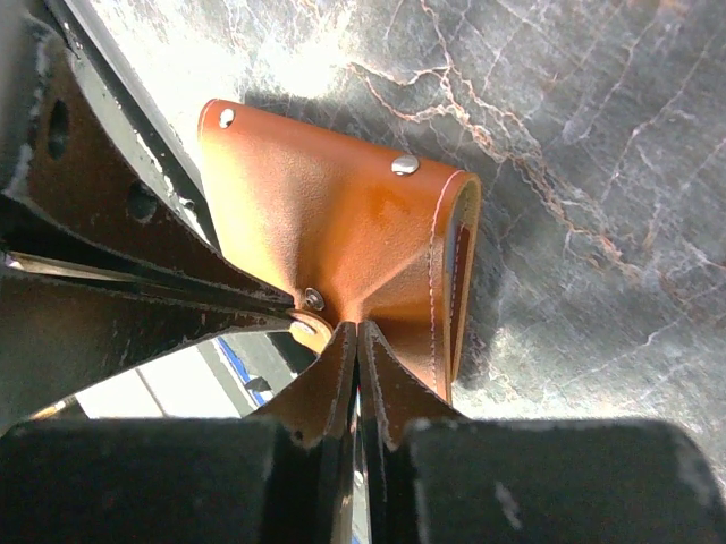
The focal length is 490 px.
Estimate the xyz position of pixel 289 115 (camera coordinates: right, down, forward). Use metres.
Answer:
(-0.023, -0.050, 0.155)

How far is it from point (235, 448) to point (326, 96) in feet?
0.403

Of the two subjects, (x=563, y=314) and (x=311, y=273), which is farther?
(x=311, y=273)

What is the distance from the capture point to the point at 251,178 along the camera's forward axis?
0.159 meters

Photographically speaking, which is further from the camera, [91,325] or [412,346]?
[412,346]

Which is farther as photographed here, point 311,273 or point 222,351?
point 222,351

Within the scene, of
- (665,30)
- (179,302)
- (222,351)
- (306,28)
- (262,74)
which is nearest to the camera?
(665,30)

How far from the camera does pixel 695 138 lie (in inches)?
3.11

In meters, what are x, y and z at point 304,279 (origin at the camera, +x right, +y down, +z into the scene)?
(-0.019, 0.002, 0.162)

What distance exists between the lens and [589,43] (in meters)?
0.084

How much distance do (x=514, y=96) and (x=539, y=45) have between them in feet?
0.035

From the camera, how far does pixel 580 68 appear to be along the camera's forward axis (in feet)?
0.286

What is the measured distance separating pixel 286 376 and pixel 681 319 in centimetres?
19.2

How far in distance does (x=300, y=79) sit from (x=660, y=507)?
5.48 inches

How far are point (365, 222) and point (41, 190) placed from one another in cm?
8.3

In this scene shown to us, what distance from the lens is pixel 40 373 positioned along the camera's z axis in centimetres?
6.8

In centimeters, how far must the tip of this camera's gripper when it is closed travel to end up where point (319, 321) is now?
1.7

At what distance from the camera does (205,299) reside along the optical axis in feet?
0.389

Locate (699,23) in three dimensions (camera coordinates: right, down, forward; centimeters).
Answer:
(5.0, -3.7, 7.2)

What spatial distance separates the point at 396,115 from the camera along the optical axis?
12.3 cm

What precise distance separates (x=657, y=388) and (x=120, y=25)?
244mm

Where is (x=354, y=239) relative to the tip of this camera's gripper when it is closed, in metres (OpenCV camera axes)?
(-0.001, -0.027, -0.012)

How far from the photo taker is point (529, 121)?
0.322ft

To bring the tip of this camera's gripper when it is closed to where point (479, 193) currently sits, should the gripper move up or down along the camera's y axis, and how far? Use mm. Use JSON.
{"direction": "up", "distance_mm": 36}

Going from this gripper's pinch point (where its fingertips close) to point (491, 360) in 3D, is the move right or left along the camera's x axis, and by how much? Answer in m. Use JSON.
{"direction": "right", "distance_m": 0.037}

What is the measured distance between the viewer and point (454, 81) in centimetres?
10.7

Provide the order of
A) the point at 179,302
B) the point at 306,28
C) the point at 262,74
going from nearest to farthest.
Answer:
the point at 179,302 → the point at 306,28 → the point at 262,74
